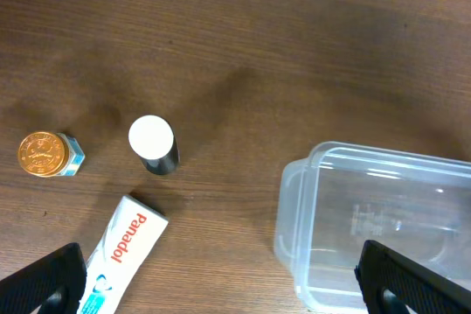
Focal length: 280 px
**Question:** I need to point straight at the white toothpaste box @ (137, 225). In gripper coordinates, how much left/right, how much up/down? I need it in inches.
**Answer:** Left 3.2 in and down 4.1 in

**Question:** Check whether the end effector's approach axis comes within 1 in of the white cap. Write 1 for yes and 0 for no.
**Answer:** 0

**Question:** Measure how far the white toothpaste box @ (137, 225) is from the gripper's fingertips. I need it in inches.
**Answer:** Roughly 7.6 in

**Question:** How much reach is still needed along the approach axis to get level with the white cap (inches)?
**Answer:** Roughly 4.5 in

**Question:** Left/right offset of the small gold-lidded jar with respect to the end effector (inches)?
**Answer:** Left 5.8 in

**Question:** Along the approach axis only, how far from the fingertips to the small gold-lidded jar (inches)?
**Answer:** Roughly 5.8 in

